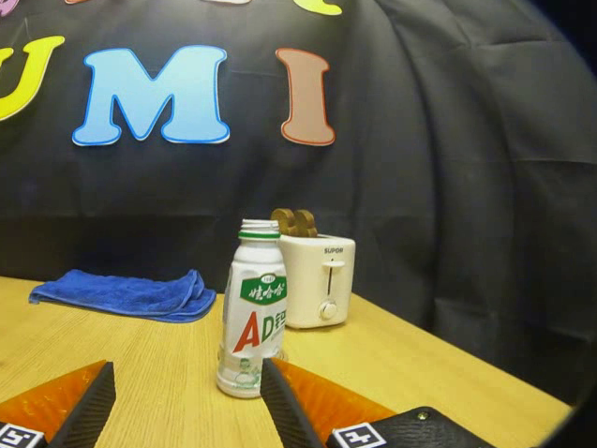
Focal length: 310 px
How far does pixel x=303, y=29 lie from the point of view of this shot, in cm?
72.1 cm
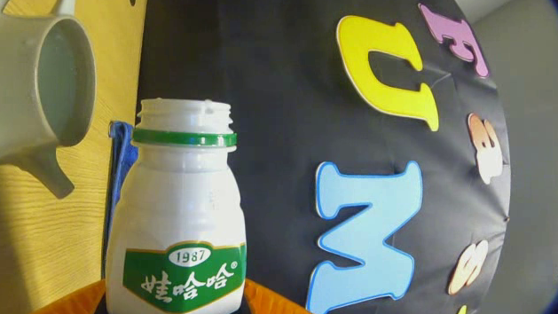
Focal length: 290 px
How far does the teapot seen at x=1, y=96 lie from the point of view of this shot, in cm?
5.8 cm
